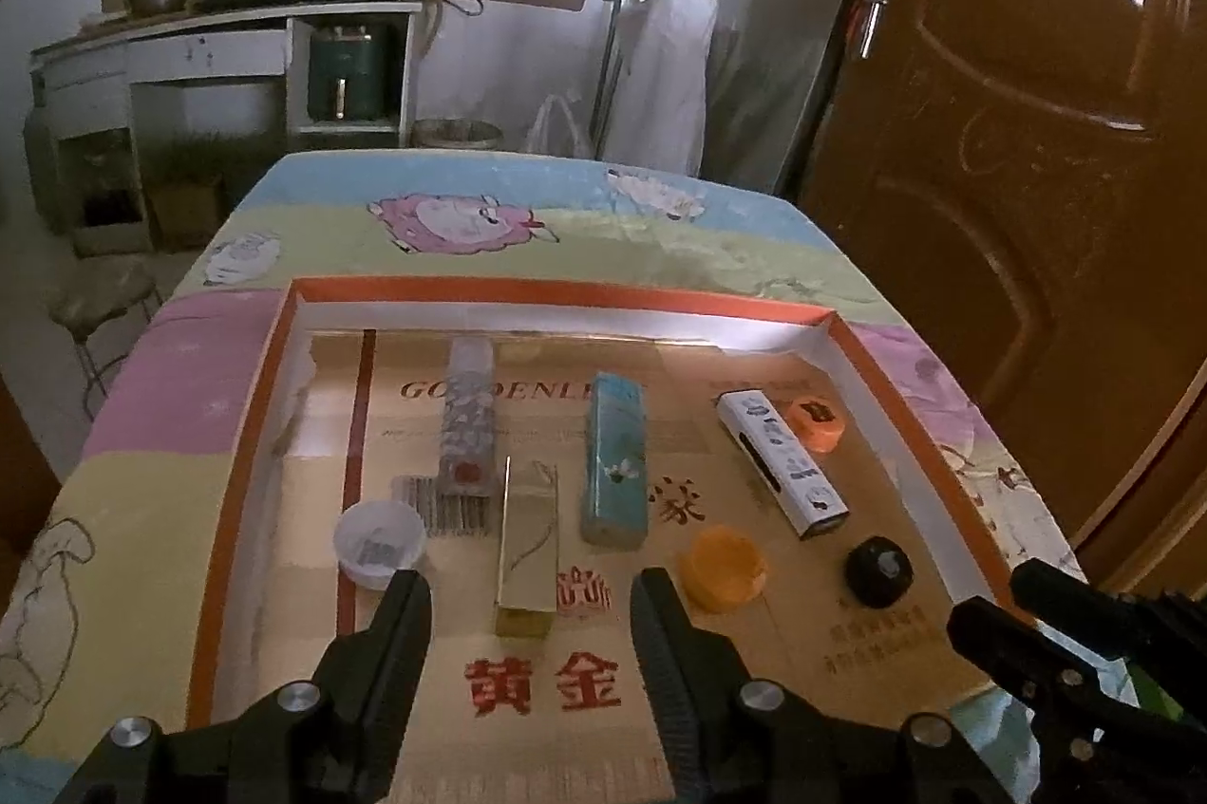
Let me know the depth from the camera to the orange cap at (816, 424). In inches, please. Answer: I'd estimate 10.2 inches.
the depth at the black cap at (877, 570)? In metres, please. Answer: About 0.202 metres.
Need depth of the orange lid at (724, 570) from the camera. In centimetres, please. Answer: I'd say 19.6 centimetres.
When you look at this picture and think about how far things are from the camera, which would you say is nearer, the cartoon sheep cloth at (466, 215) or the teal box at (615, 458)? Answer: Going with the teal box.
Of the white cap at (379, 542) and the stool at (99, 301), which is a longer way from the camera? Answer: My answer is the stool.
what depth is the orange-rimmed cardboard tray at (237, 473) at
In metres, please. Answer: It's roughly 0.178 metres from the lens.
